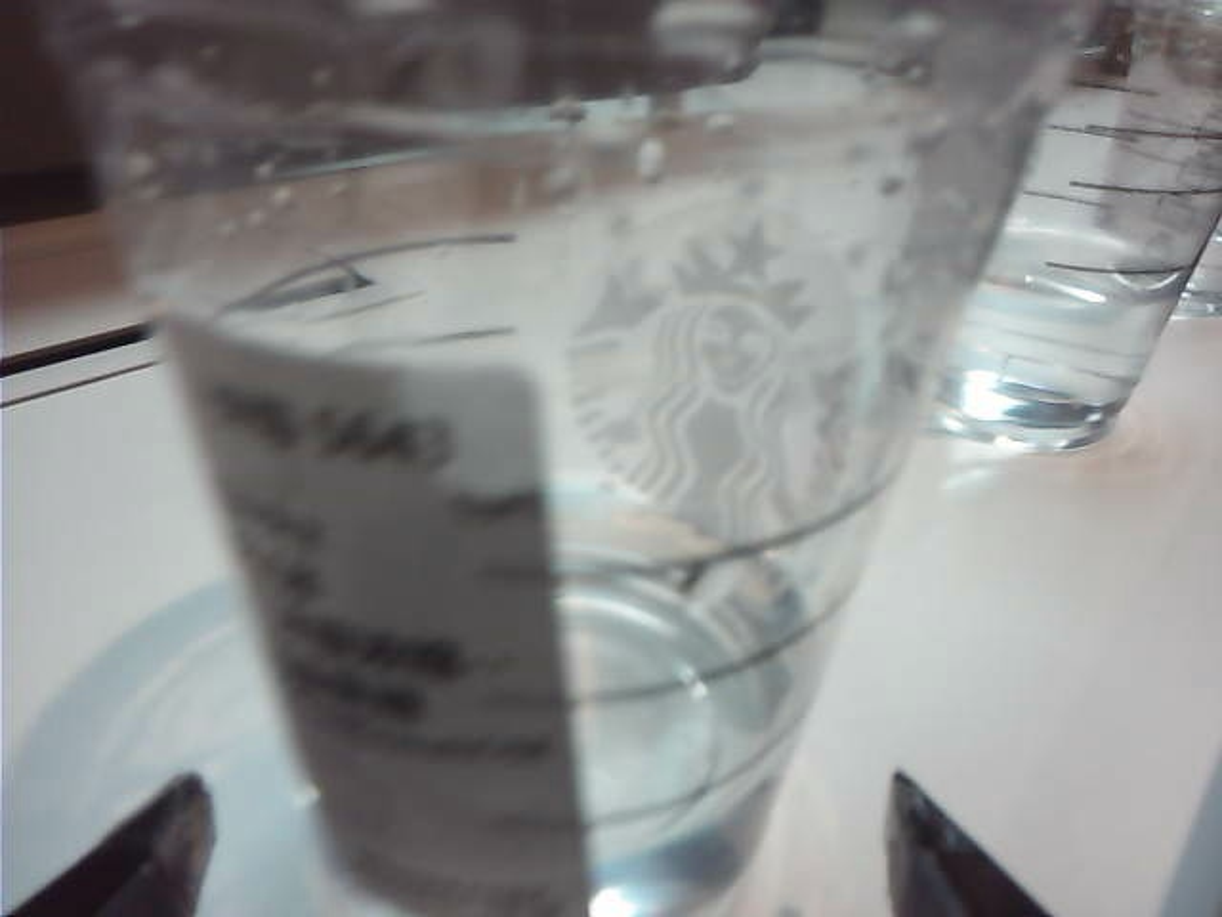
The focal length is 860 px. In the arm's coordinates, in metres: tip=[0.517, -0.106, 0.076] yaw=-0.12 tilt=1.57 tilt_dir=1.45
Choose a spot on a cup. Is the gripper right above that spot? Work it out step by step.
Cup: pixel (1117, 209)
Spot straight below the gripper: below the picture
Gap right in the picture ≈ 0.131 m
Gap up in the picture ≈ 0.160 m
Picture right, in the arm's axes = (cos(yaw), sin(yaw)) = (cos(-0.12), sin(-0.12)) = (0.993, -0.120)
Picture up, in the arm's axes = (-sin(yaw), cos(yaw)) = (0.120, 0.993)
Move = gap right * picture right + gap up * picture up = 0.131 * (0.993, -0.120) + 0.160 * (0.120, 0.993) = (0.149, 0.143) m
Goal = tip + move = (0.517, -0.106) + (0.149, 0.143) = (0.666, 0.037) m
Distance to move = sqrt(0.149^2 + 0.143^2) = 0.207 m
Lined up (within 0.02 m)? 0.207 >= 0.02, so no
